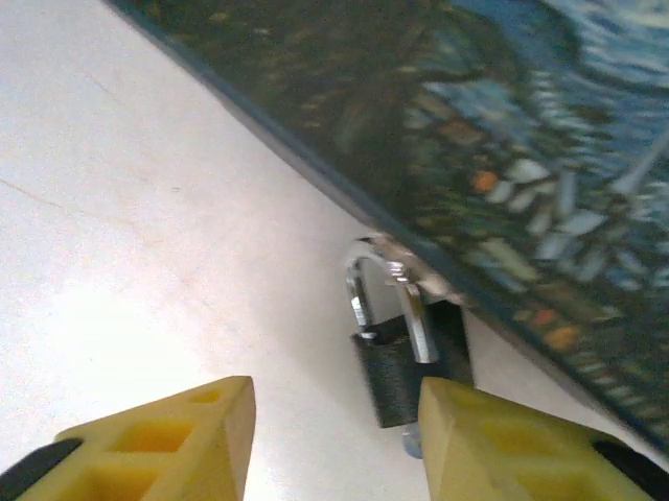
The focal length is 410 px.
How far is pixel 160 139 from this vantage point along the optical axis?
13.6 centimetres

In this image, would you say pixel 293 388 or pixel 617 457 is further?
pixel 293 388

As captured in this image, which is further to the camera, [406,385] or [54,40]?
[54,40]

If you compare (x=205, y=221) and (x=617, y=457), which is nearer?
(x=617, y=457)

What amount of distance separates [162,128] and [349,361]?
9.9cm

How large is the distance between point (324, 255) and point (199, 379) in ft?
0.191

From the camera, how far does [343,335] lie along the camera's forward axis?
0.131 metres

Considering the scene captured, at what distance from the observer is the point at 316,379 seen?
13.2cm

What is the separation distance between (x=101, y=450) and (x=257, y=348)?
0.238 feet

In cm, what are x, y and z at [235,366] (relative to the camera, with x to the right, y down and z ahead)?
(-3.1, 3.9, 13.4)

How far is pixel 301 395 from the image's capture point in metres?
0.132

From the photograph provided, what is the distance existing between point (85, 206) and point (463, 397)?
0.131 meters

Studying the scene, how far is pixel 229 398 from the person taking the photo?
0.257 ft

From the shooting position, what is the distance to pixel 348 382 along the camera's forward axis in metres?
0.131

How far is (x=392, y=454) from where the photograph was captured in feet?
0.426

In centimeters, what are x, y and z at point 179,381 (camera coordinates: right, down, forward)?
(-5.0, 4.4, 13.5)

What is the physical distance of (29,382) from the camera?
139 mm

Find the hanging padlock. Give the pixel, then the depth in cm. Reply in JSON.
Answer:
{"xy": [402, 381], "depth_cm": 10.7}
